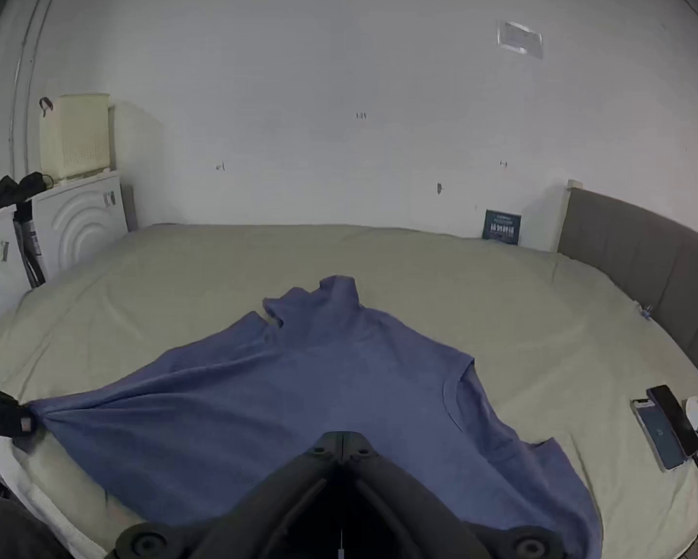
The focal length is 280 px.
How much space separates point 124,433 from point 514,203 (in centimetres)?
139.0

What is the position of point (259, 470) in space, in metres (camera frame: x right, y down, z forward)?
(-0.082, 0.171, 0.201)

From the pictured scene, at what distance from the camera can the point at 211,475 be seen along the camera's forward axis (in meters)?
0.187

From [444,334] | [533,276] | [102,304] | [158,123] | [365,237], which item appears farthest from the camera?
[158,123]

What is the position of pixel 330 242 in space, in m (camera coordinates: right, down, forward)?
(-0.058, -0.117, 0.865)

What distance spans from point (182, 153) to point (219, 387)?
1.320 metres

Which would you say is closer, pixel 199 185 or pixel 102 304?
pixel 102 304

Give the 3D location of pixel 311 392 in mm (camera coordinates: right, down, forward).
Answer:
(-45, 133, 306)

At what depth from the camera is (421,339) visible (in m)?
0.401

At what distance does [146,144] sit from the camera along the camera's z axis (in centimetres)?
112.2

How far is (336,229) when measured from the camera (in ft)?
3.402

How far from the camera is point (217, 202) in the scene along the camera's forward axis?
1.215m

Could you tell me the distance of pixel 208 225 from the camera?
115.5cm

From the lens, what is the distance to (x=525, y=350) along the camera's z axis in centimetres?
38.1

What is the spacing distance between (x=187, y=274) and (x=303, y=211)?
0.670m

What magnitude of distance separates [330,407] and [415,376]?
0.119 meters

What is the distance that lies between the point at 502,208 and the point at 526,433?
106.7cm

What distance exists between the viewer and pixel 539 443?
230mm

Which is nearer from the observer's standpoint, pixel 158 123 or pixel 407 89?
pixel 407 89

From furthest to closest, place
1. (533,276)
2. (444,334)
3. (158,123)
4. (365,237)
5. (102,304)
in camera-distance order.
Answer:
(158,123)
(365,237)
(533,276)
(102,304)
(444,334)

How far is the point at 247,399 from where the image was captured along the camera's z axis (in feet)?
0.936

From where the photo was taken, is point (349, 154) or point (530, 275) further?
point (349, 154)

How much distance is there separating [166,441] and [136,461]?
42mm
